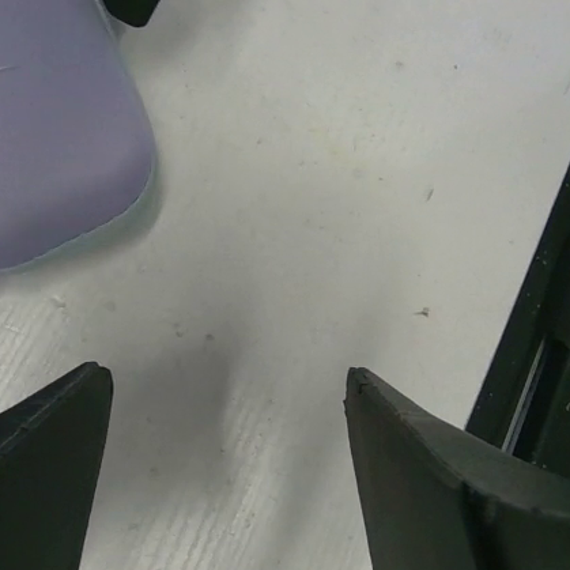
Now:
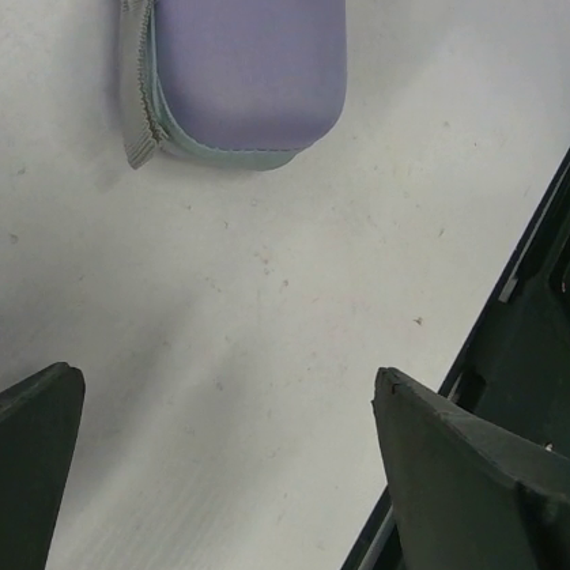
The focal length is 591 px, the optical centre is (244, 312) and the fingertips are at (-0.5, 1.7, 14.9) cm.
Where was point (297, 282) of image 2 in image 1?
[224, 332]
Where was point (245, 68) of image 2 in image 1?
out of view
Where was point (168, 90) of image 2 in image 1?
out of view
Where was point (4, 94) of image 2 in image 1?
out of view
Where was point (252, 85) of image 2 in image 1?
[2, 193]
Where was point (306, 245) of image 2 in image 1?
[225, 287]
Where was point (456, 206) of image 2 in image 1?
[446, 154]
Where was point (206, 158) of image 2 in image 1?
[37, 263]
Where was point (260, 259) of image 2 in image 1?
[168, 325]
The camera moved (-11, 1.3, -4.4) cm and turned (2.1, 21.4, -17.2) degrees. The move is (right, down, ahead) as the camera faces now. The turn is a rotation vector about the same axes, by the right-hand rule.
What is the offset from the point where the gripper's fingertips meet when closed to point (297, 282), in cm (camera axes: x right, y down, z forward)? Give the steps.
In image 1: (224, 332)
Lens distortion: small
With the camera's turn undone = (224, 332) rotated by (-2.1, -21.4, 17.2) degrees = (-17, 314)
Parallax in x = -17 - 297 = -314 px
Pixels from centre = -17 - 244 = -261 px
Depth = (focal length * move right - pixels from centre * move ahead) / parallax = (591 * (-11) - (-261) * (-4.4)) / (-314) = (-6501 - 1148.4) / (-314) = -7649.4 / (-314) = 24.4 cm
Right of the camera = (x - centre x) * depth / focal length = (297 - 244) * 24.4 / 591 = 2.2 cm
Down from the camera = (y - centre y) * depth / focal length = (282 - 312) * 24.4 / 591 = -1.2 cm
From the fingertips = (right, down, depth) - fingertips = (2.2, -1.2, 24.4) - (-0.5, 1.7, 14.9) = (2.7, -2.9, 9.5) cm
Would closing now pinch that exact spot? no
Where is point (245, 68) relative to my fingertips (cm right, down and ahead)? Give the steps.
In image 1: out of view, so can't triangulate
Depth by eye ~ 17.1 cm
Right of the camera = (x - centre x) * depth / focal length = (245 - 244) * 17.1 / 591 = 0.0 cm
Down from the camera = (y - centre y) * depth / focal length = (68 - 312) * 17.1 / 591 = -7.1 cm
From the fingertips = (right, down, depth) - fingertips = (0.0, -7.1, 17.1) - (-0.5, 1.7, 14.9) = (0.5, -8.8, 2.2) cm
Would closing now pinch that exact spot? no
